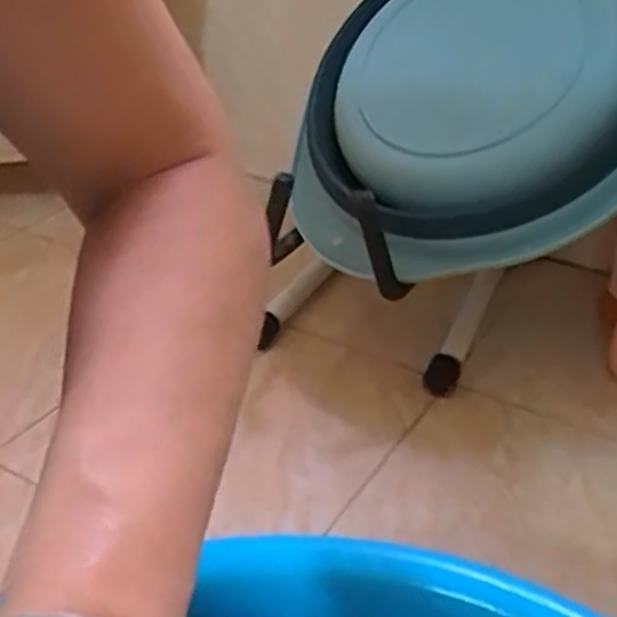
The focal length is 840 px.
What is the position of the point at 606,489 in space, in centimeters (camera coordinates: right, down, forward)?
(24.9, 15.2, 68.7)

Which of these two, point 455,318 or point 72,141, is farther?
point 455,318

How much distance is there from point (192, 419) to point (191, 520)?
0.104 ft

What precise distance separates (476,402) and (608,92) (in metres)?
0.299

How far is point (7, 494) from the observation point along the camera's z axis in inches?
28.07

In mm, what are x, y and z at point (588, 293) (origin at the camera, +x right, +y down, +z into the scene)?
(310, -17, 917)

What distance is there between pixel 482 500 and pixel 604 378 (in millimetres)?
200

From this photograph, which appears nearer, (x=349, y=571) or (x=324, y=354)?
(x=349, y=571)

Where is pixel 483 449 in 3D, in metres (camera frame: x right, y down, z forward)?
(0.154, 0.124, 0.735)

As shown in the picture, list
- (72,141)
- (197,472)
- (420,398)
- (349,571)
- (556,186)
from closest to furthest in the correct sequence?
(197,472), (72,141), (349,571), (556,186), (420,398)

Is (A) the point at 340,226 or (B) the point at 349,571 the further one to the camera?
(A) the point at 340,226

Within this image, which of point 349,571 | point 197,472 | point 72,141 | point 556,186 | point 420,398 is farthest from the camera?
point 420,398

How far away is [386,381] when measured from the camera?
2.706 ft

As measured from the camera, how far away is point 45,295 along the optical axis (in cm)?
99.8

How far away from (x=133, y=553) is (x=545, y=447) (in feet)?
1.817

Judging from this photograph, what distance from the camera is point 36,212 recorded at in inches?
43.41

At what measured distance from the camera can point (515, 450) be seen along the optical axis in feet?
2.384

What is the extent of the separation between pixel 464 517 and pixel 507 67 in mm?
402

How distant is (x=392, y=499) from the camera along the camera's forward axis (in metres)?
0.686

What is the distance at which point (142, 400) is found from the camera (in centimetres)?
26.9

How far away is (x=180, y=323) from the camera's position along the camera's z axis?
28.3cm

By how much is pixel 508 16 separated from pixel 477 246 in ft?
0.731

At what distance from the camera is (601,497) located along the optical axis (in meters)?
0.683
